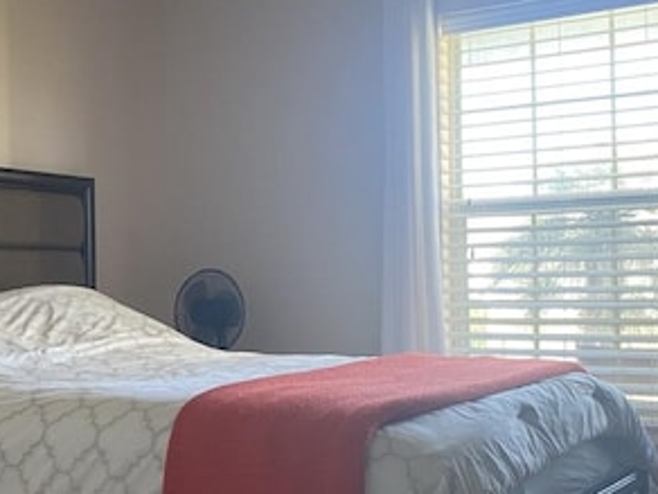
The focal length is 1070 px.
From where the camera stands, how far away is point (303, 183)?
456 centimetres

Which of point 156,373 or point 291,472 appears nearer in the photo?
point 291,472

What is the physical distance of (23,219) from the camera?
3.91m

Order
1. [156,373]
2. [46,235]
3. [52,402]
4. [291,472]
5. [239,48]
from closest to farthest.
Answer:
[291,472], [52,402], [156,373], [46,235], [239,48]

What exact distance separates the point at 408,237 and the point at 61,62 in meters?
1.56

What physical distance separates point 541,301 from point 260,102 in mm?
1474

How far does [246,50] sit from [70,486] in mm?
2806

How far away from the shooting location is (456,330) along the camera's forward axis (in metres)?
4.30

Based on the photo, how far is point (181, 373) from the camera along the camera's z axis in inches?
116

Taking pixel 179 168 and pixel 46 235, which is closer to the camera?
pixel 46 235

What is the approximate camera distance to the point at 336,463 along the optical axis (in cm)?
201

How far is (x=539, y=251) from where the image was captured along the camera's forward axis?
4.15 metres

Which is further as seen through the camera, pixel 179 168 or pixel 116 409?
pixel 179 168

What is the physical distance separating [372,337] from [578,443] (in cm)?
173

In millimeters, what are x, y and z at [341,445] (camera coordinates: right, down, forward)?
(21, 370, 2014)

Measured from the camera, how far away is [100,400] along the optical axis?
2.37 metres

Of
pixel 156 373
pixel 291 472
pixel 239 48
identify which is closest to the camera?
pixel 291 472

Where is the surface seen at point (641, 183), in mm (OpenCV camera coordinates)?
(1104, -224, 3995)

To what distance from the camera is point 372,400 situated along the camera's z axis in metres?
2.17

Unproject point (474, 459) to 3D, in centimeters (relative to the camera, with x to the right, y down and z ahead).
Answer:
(28, 41, 210)

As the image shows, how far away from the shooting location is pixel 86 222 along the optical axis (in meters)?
4.23

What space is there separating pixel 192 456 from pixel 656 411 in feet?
7.49

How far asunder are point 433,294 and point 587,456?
135 centimetres
